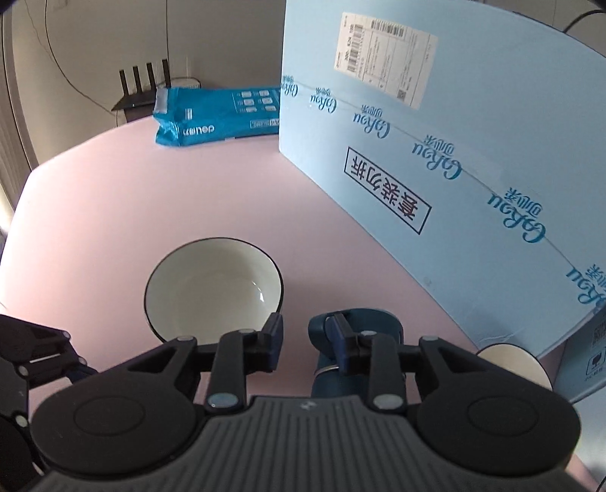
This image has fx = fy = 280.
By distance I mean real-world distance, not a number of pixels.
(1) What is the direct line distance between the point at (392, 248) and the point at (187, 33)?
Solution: about 158.9 centimetres
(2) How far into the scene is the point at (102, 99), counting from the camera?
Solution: about 100.8 centimetres
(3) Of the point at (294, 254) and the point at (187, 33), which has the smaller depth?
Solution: the point at (294, 254)
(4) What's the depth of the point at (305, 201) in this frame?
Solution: about 36.7 centimetres
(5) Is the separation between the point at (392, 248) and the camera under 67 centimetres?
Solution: yes
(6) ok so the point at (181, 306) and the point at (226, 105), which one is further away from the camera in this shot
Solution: the point at (226, 105)
